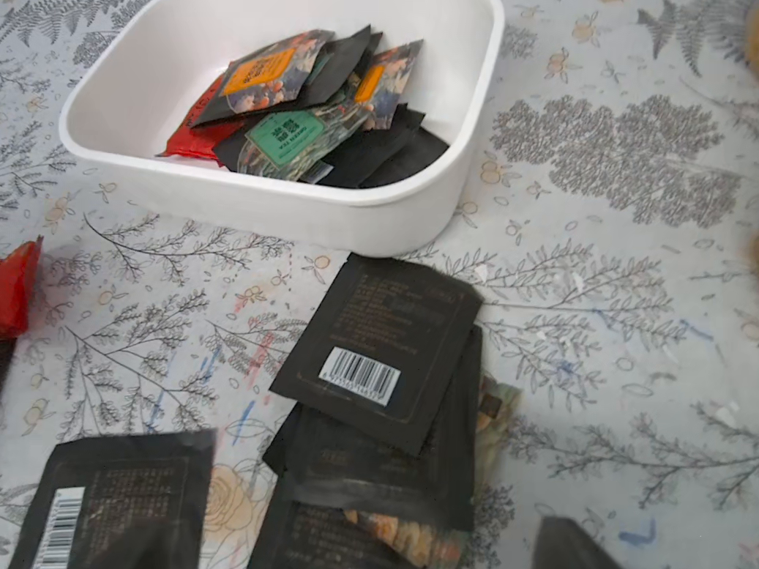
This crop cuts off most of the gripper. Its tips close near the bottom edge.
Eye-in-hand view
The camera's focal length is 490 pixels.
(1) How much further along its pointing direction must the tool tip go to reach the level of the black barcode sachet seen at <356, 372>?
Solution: 11.9 centimeters
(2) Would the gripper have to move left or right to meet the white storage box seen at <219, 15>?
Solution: left
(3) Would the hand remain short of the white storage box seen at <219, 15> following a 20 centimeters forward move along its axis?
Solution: yes
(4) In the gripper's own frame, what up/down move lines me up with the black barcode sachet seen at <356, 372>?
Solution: 5.4 centimeters down
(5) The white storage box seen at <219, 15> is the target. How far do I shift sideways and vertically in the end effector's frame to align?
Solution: 9.9 centimeters left, 7.9 centimeters up
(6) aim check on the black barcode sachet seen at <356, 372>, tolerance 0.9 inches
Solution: no
